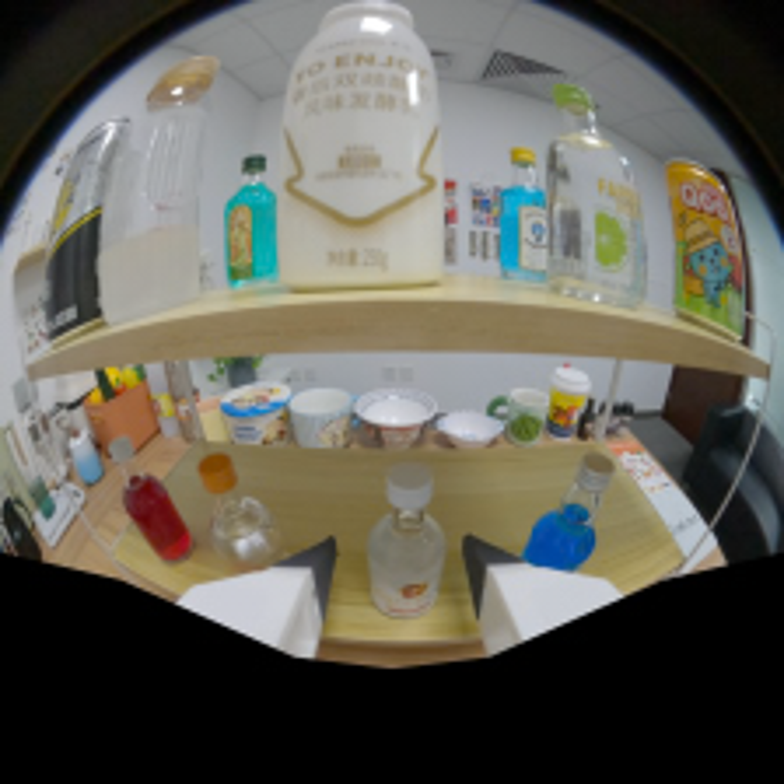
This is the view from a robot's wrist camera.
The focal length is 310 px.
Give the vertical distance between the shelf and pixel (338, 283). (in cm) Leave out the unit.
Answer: 17.2
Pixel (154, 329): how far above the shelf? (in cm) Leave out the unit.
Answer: 16.7
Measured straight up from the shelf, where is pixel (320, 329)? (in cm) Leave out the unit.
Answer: 16.3
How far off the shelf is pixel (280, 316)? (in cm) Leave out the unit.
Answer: 16.6
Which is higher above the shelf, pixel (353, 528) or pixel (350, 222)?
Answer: pixel (350, 222)
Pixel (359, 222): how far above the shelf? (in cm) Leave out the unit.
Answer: 18.7
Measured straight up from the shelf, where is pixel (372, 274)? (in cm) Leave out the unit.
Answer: 17.3
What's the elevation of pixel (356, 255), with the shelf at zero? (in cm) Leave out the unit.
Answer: 17.8
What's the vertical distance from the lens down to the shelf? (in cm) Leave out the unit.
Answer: 17.5
